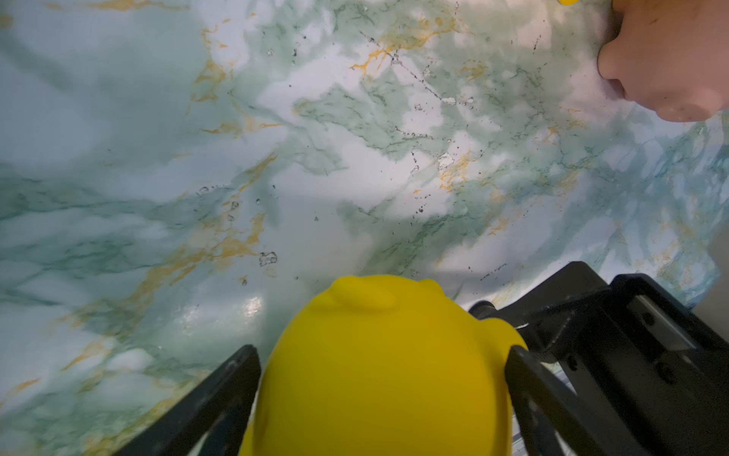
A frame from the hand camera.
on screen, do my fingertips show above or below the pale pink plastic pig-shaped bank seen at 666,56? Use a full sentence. In the frame, the fingertips are below the pale pink plastic pig-shaped bank seen at 666,56.
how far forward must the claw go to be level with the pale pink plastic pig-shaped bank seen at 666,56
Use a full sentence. Counting only the direction the gripper points, the pale pink plastic pig-shaped bank seen at 666,56 is ahead of the jaw tips by 5.5 in.
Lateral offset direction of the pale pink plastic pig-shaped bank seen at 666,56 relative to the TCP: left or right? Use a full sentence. With the gripper as reference, the pale pink plastic pig-shaped bank seen at 666,56 sits to the right.
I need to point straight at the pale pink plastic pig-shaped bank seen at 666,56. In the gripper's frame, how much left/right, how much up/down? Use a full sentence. It's 7.9 in to the right and 4.0 in up in the gripper's frame.
